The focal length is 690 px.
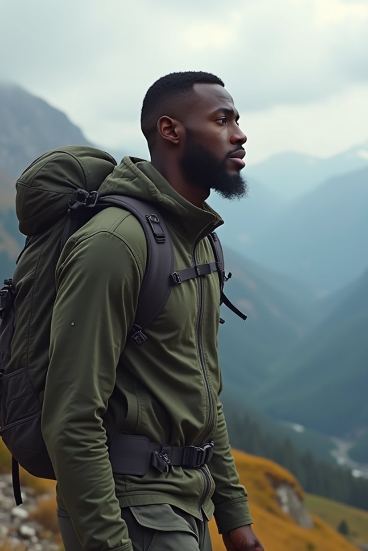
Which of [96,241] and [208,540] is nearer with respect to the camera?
[96,241]

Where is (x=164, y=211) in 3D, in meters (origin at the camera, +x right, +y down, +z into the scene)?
(-0.09, -0.31, 3.42)

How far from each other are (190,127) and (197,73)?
0.38m

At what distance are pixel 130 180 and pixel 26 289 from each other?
2.39ft

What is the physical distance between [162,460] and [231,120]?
1.79 m

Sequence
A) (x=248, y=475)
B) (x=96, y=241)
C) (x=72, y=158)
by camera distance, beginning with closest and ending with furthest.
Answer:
(x=96, y=241) → (x=72, y=158) → (x=248, y=475)

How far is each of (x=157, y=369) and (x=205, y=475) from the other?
26.7 inches

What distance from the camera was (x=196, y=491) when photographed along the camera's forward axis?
3.35 metres

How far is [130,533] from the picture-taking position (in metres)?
3.05

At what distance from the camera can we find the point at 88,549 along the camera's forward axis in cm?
281

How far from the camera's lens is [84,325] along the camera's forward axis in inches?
115

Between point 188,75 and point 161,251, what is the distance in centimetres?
113

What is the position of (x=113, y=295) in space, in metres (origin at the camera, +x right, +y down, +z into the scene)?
(-0.30, 0.08, 2.96)

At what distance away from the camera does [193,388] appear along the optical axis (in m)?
3.35

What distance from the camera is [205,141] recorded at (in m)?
3.57

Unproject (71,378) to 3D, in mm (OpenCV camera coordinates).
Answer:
(-478, 436, 2906)

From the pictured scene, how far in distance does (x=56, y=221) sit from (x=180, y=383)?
3.35 feet

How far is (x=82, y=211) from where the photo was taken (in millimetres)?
3320

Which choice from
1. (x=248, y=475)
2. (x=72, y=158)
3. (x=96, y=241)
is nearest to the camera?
(x=96, y=241)

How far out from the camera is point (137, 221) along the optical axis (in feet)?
10.3

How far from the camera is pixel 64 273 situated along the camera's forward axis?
305 centimetres

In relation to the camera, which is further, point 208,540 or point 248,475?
point 248,475

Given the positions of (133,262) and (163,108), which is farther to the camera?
(163,108)
